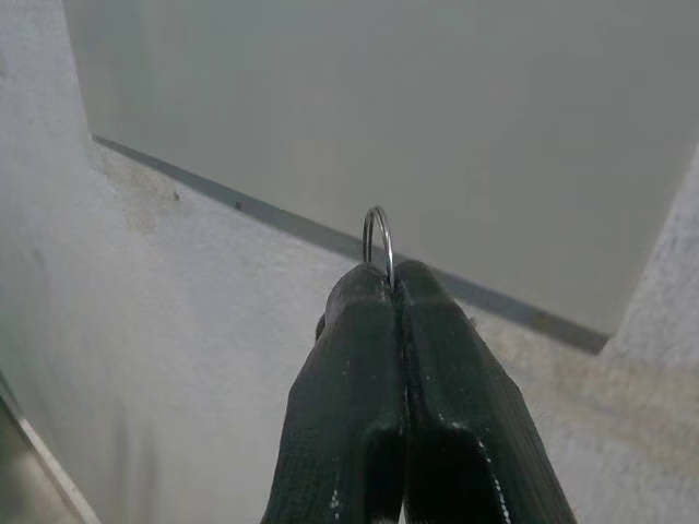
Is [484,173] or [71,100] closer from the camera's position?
[484,173]

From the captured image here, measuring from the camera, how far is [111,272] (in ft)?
0.997

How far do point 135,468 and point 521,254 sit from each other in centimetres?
48.5

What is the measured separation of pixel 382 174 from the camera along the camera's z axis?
0.126 metres

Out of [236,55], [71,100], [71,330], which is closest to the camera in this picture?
[236,55]

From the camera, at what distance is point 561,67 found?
9.0 centimetres

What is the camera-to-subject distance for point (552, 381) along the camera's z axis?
0.389 feet

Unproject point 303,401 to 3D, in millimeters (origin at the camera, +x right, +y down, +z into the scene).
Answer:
(-6, 20, 61)

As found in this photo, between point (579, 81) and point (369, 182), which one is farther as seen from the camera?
point (369, 182)

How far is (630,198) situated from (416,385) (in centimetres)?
6.4

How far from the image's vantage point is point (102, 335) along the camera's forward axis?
37.2 centimetres

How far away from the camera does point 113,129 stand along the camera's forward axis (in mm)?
229

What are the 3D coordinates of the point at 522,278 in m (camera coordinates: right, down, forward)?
(0.044, 0.005, 0.112)

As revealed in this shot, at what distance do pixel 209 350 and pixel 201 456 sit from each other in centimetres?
11.0

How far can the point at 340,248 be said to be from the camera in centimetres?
15.0

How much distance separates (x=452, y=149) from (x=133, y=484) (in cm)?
53.6

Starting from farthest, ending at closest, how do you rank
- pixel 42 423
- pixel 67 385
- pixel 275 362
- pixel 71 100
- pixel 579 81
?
pixel 42 423 > pixel 67 385 > pixel 71 100 > pixel 275 362 > pixel 579 81

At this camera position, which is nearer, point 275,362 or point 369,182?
point 369,182

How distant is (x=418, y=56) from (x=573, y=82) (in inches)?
1.44

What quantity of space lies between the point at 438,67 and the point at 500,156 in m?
0.026

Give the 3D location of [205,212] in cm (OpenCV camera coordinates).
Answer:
(-6.5, -2.0, 19.9)

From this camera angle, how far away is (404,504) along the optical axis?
2.42 inches

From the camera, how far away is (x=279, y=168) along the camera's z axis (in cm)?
15.5
